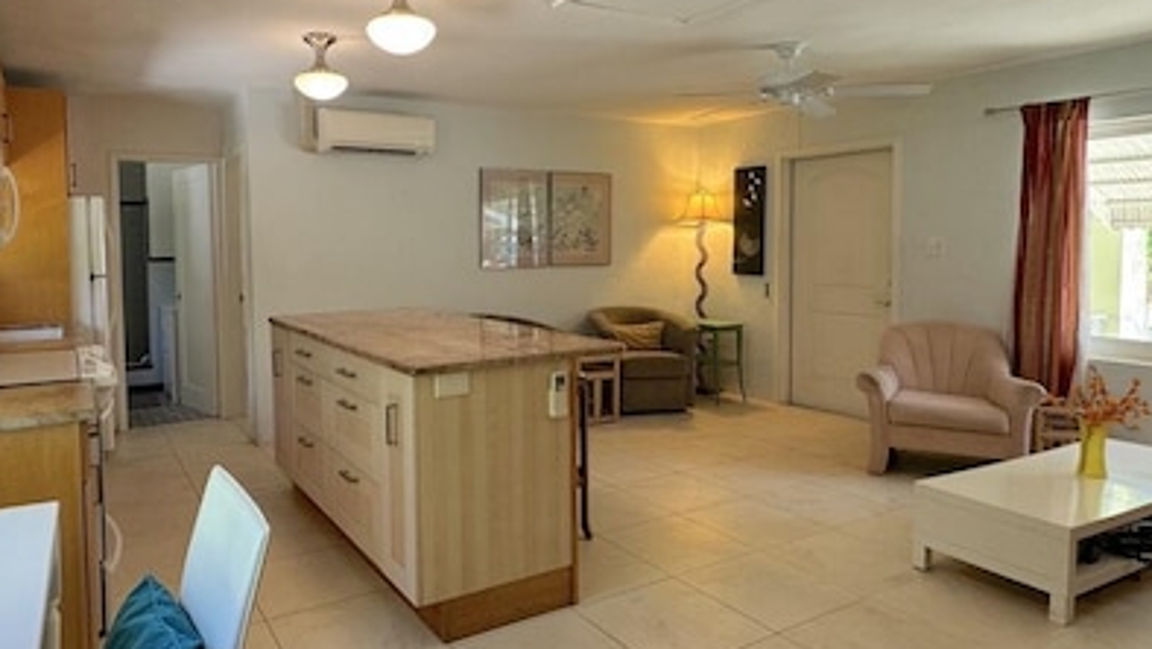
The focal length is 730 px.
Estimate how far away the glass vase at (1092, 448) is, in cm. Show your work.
Endpoints: (1093, 423), (1091, 480)
Actual size ≈ 22.1 cm
Apparent size = √((1093 - 1091)² + (480 - 423)²) = 57 px
Distance = focal length · actual size / apparent size = 730 · 22.1 / 57 = 283.0 cm
